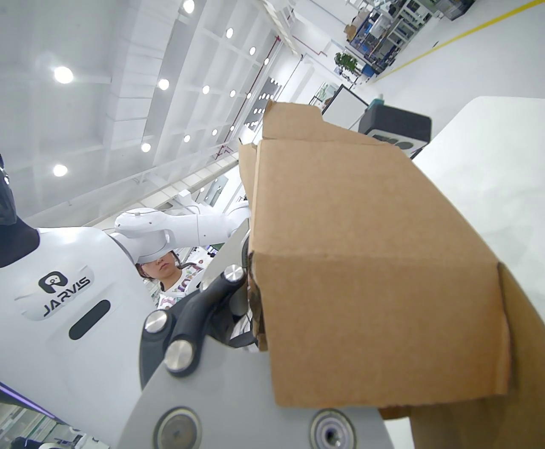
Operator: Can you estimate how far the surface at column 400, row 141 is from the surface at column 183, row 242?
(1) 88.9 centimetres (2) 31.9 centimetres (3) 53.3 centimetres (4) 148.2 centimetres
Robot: 3
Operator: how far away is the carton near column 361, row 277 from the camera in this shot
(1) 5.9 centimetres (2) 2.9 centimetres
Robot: 1
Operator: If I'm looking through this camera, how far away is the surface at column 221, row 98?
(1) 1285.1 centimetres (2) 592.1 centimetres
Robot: 2
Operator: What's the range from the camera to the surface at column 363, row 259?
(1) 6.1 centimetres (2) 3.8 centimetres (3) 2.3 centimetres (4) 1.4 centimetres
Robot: 1
